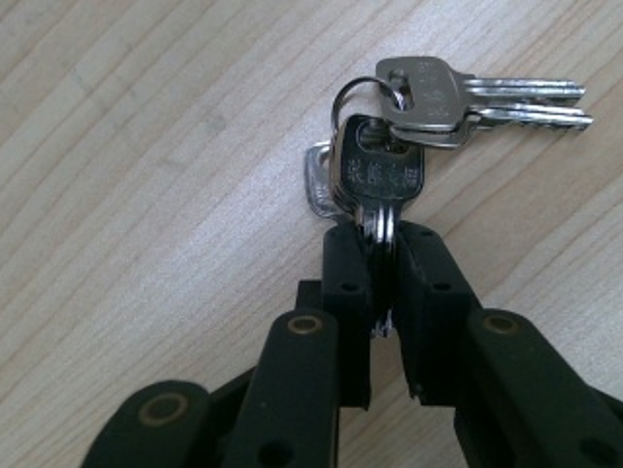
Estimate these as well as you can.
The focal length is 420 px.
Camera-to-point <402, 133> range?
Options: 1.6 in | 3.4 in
3.4 in
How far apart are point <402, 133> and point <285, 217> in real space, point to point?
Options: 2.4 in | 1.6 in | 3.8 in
1.6 in
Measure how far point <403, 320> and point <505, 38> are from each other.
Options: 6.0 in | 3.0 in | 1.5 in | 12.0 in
3.0 in
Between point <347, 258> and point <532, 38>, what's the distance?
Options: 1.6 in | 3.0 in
3.0 in
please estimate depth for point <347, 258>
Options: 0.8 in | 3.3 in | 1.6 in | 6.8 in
3.3 in
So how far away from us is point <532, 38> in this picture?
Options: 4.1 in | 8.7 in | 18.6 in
4.1 in
